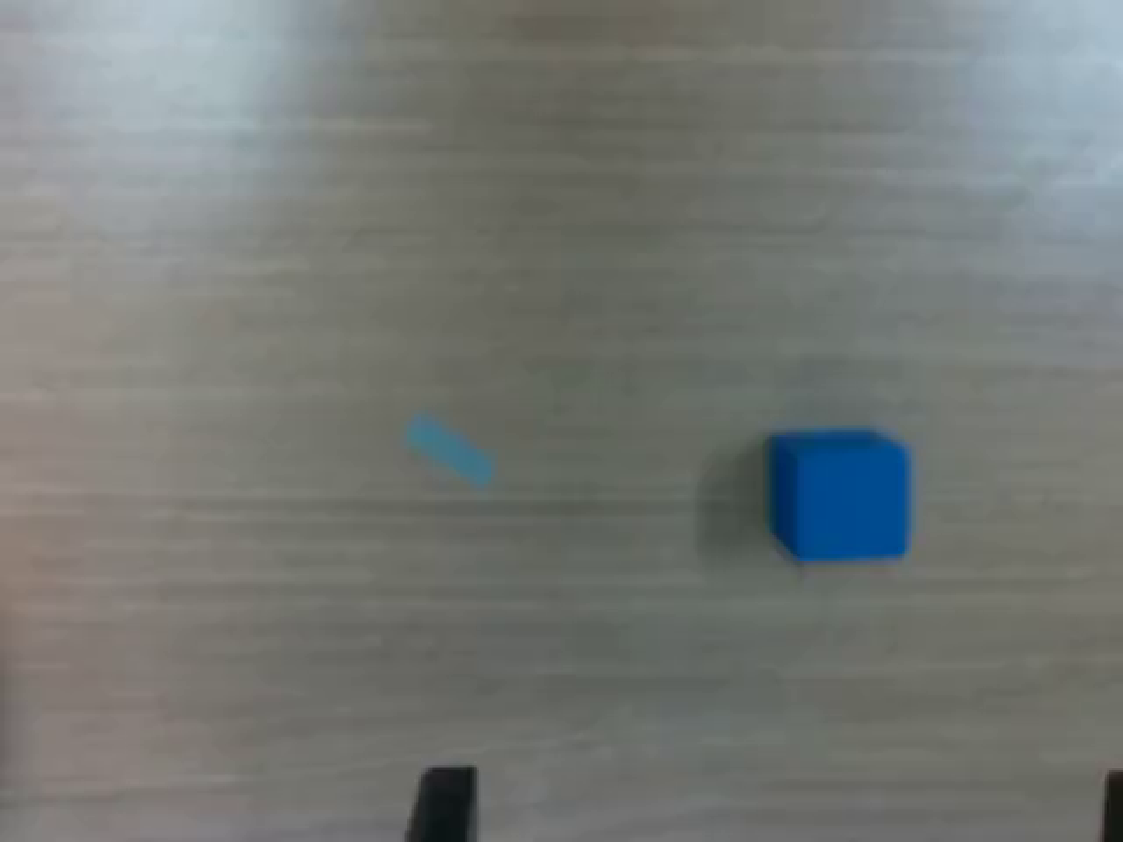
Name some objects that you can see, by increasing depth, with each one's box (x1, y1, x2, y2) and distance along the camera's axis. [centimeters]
1. blue cube: [769, 430, 911, 561]; 24.0 cm
2. light blue strip: [405, 414, 493, 488]; 25.7 cm

